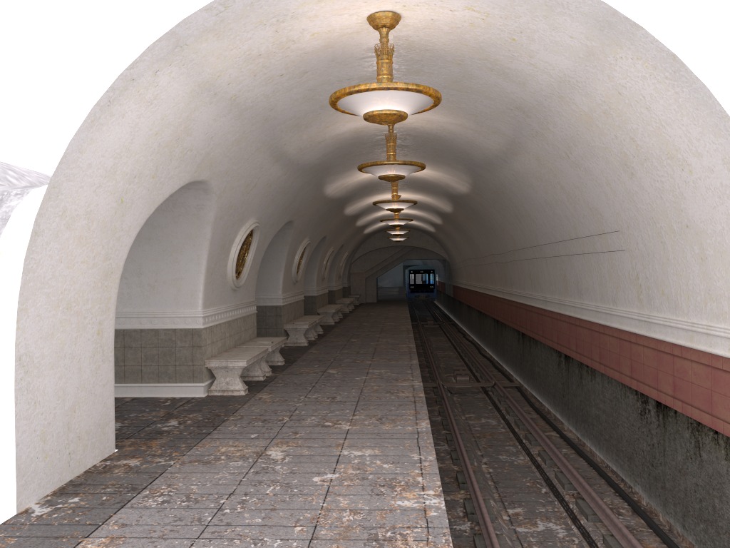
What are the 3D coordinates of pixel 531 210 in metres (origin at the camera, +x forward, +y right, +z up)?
(10.98, 2.89, 1.11)

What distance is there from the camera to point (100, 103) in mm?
4643

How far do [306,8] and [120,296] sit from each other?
549 centimetres

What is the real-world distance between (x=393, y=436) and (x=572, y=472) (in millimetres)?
2754

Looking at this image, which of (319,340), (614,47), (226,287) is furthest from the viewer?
(319,340)

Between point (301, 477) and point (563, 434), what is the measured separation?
6219mm

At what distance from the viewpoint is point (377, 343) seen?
15.3m

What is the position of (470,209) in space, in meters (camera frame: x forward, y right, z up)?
(16.25, 2.72, 1.66)

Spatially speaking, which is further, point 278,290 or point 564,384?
point 278,290

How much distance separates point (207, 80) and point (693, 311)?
495 centimetres

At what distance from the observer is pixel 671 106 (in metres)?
4.91

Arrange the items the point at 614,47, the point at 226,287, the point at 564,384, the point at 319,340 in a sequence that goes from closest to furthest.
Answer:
the point at 614,47
the point at 226,287
the point at 564,384
the point at 319,340

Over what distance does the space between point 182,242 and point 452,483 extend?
488cm

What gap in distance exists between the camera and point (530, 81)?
253 inches

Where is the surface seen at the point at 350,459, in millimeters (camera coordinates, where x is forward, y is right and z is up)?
(5860, -135, -1721)

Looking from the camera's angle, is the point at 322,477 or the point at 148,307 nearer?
the point at 322,477

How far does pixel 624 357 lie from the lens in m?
7.84

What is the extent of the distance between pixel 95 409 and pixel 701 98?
566 centimetres

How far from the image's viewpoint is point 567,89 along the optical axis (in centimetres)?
607

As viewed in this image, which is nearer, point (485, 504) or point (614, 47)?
point (614, 47)

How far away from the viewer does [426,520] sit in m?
4.41

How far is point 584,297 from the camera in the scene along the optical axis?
949cm

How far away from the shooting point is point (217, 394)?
9.07 metres
